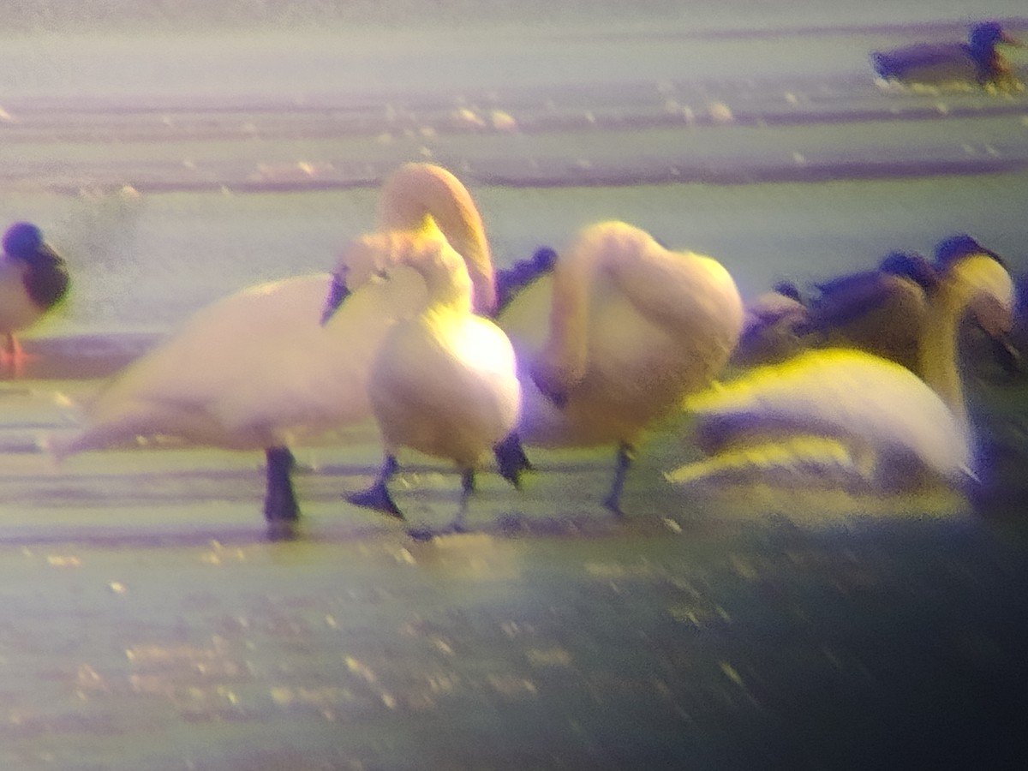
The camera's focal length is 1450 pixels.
| point-to-point distance the preening swan at column 286, row 349–the spot at column 679, row 69 | 3.3 feet |
| measured depth of the preening swan at column 286, row 349 | 9.8 feet |
| line length the spot at column 807, row 397 to the spot at column 89, row 281 | 5.0 feet |
| the spot at column 807, row 397 depth | 10.1 feet |
| the spot at column 54, row 230 depth from viewpoint | 9.9 feet |
